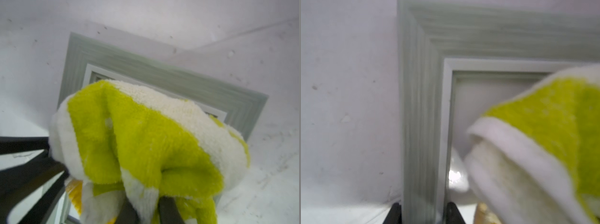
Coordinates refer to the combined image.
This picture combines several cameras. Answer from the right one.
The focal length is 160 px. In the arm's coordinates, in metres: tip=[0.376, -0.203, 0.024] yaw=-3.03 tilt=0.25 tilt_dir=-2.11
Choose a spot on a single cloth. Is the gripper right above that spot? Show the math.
Single cloth: at (596, 133)
Spot straight below the gripper: (426, 211)
Gap right in the picture ≈ 0.057 m
Gap up in the picture ≈ 0.054 m
Picture right, in the arm's axes = (cos(yaw), sin(yaw)) = (cos(-3.03), sin(-3.03)) = (-0.994, -0.111)
Picture up, in the arm's axes = (-sin(yaw), cos(yaw)) = (0.111, -0.994)
Move = gap right × picture right + gap up × picture up = 0.057 × (-0.994, -0.111) + 0.054 × (0.111, -0.994) = (-0.051, -0.060) m
New position = tip + move = (0.376, -0.203) + (-0.051, -0.060) = (0.325, -0.263) m
Length of the move = √((-0.051)² + (-0.060)²) = 0.079 m
Lined up (within 0.02 m)? 0.079 ≥ 0.02, so no
